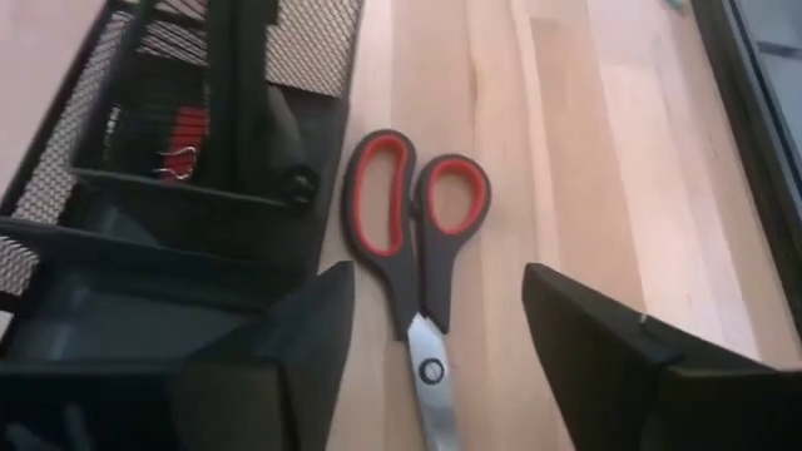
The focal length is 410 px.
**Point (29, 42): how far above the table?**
0.0 inches.

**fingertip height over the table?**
3.0 inches.

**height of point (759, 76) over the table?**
0.6 inches.

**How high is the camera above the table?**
7.1 inches.

